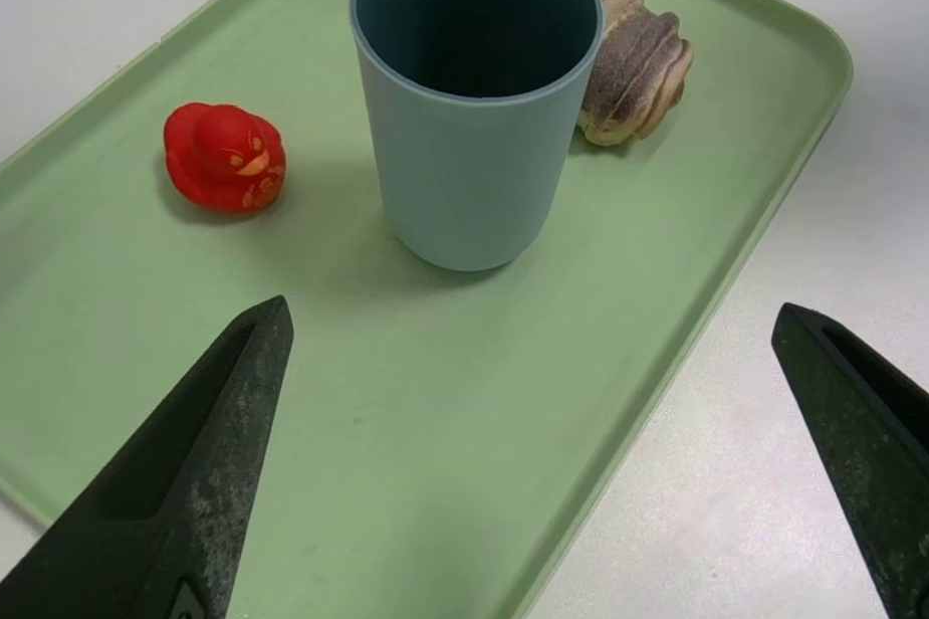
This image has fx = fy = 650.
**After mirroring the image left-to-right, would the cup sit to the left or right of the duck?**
left

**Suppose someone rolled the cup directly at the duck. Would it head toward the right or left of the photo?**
left

